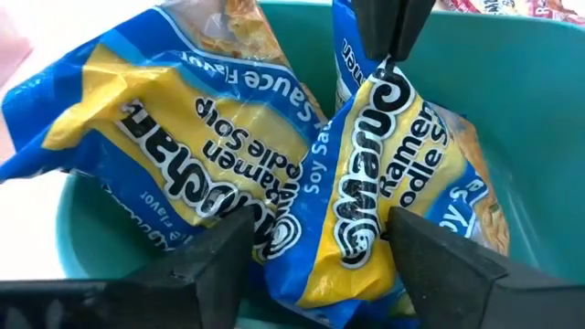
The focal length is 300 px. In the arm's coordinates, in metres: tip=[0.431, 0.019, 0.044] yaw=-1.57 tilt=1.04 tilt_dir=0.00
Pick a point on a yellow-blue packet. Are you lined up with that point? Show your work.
Yellow-blue packet: at (395, 154)
Going straight down, the gripper lands at: (322, 219)
Error right in the picture ≈ 0.024 m
Error up in the picture ≈ 0.012 m
Picture right, in the arm's axes = (cos(yaw), sin(yaw)) = (cos(-1.57), sin(-1.57)) = (0.001, -1.000)
Picture up, in the arm's axes = (-sin(yaw), cos(yaw)) = (1.000, 0.001)
Move = error right × picture right + error up × picture up = 0.024 × (0.001, -1.000) + 0.012 × (1.000, 0.001) = (0.012, -0.024) m
New position = tip + move = (0.431, 0.019) + (0.012, -0.024) = (0.443, -0.005) m
Distance to move = √(0.012² + (-0.024)²) = 0.027 m
Lined up (within 0.02 m)? 0.027 ≥ 0.02, so no
